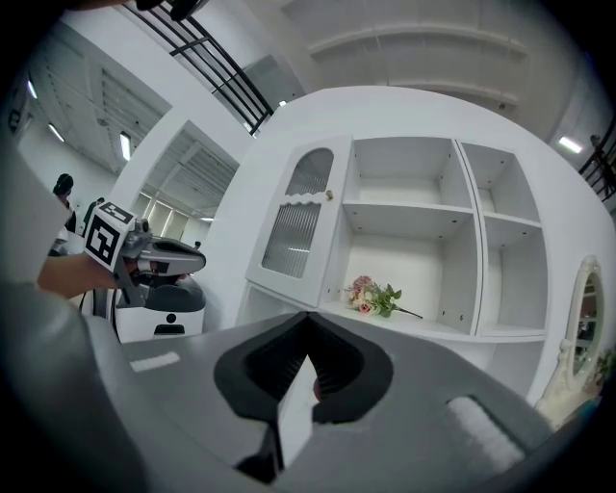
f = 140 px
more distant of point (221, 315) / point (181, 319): Point (221, 315)
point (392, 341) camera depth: 6.2 centimetres
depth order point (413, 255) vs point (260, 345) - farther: Point (413, 255)
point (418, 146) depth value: 40.9 centimetres
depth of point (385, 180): 61.9 centimetres
